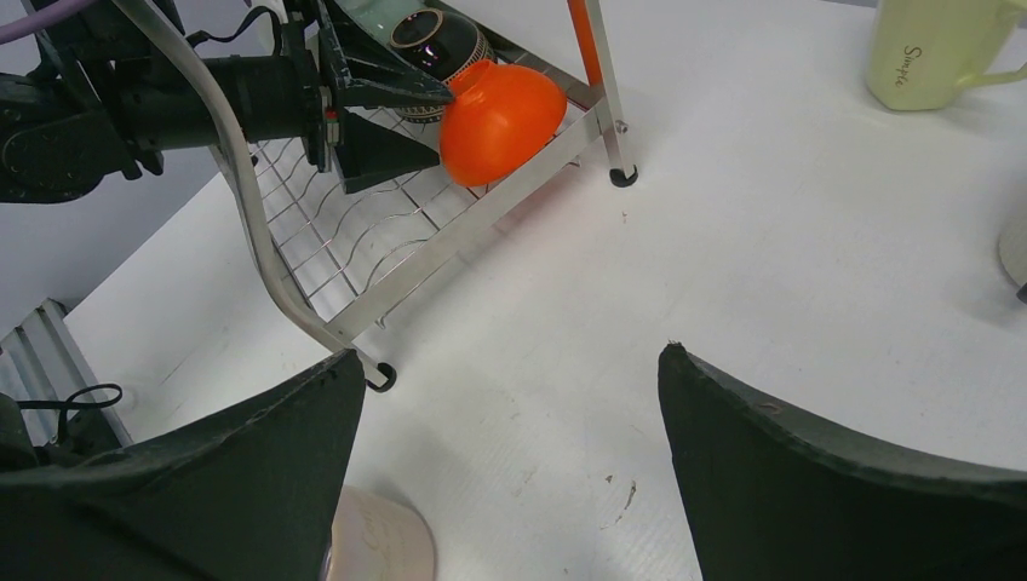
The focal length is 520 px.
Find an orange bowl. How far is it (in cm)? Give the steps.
Position in the image: (504, 114)
Opposite edges: (490, 181), (514, 64)
Size in the image = sqrt((514 - 490)^2 + (181 - 64)^2) = 119 px
Actual size ≈ 8.9 cm
Distance = focal length * actual size / size in the image = 520 * 8.9 / 119 = 38.9 cm
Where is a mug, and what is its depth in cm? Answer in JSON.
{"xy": [939, 36], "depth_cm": 33.2}
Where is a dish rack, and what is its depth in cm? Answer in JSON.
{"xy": [365, 242], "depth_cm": 43.8}
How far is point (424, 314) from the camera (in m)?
0.440
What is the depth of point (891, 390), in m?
0.307
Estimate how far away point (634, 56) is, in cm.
52.3
